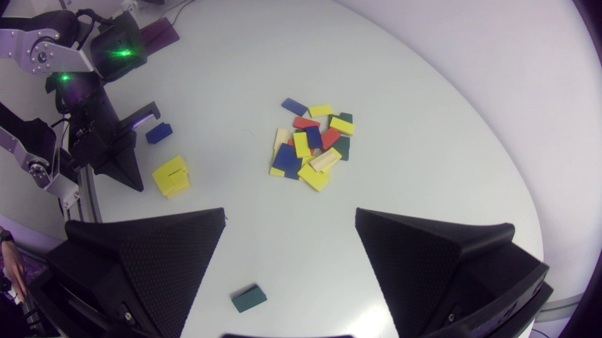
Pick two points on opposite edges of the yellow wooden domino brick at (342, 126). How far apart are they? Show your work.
Real size ≈ 4.1 cm
Opposite edges: (331, 121), (353, 131)
Apparent size = sqrt((353 - 331)^2 + (131 - 121)^2) = 24 px
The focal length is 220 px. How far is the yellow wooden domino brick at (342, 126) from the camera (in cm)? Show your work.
Distance from the camera = focal length * real size / apparent size = 220 * 4.1 / 24 = 37.6 cm
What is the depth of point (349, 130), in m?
0.347
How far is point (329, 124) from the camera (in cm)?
34.9
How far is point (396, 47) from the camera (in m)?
0.521
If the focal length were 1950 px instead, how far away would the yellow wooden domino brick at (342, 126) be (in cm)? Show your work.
Distance from the camera = focal length * real size / apparent size = 1950 * 4.1 / 24 = 333.1 cm
